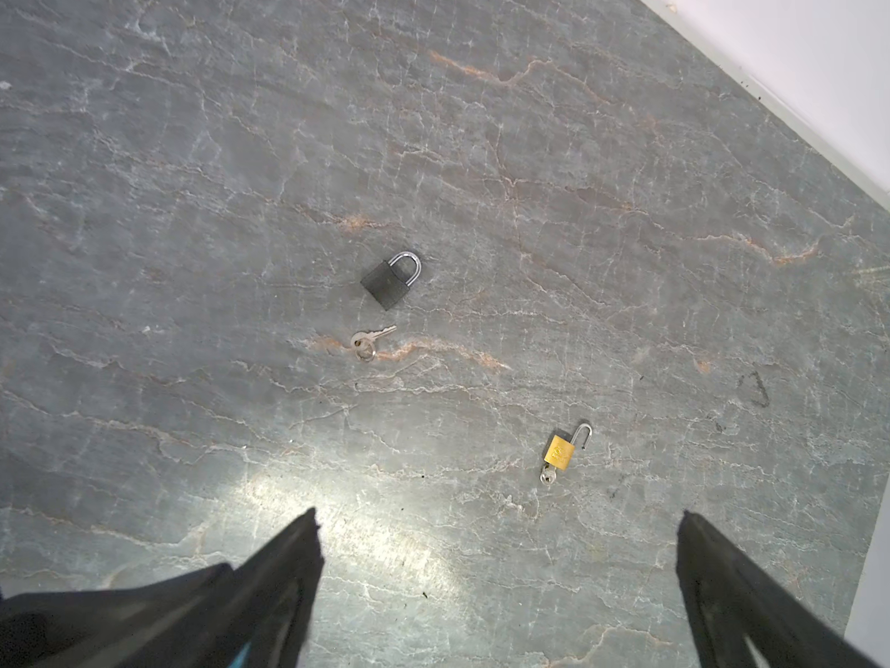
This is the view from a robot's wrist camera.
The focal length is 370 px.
Counting pixel rows from the top of the image, which of the small gold padlock located at [562, 452] or the shut black padlock located at [388, 284] has the lower row index? Answer: the shut black padlock
Numbering the items starting from the image's right edge, which gets number 1, the loose key located at [369, 339] or the small gold padlock located at [562, 452]? Answer: the small gold padlock
If the small gold padlock located at [562, 452] tows the loose key located at [369, 339] behind it, which way is the pair heading in the image, left or right? Answer: right
